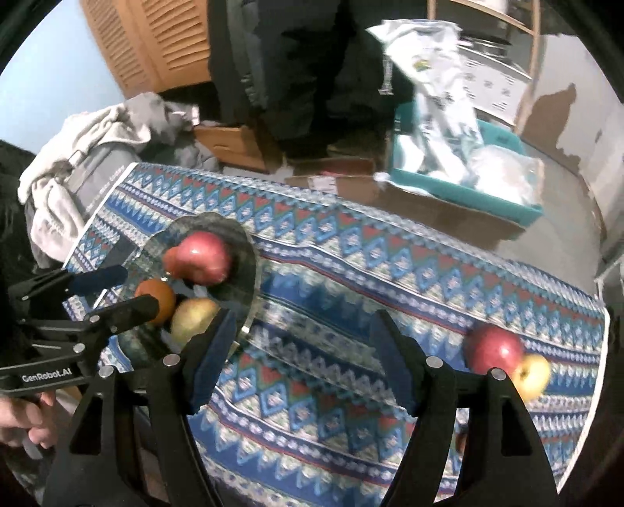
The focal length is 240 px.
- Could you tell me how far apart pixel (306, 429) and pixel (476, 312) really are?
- 24.6 centimeters
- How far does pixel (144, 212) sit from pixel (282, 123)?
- 36.0 centimeters
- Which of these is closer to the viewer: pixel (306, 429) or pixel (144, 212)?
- pixel (306, 429)
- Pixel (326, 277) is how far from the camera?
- 27.7 centimeters
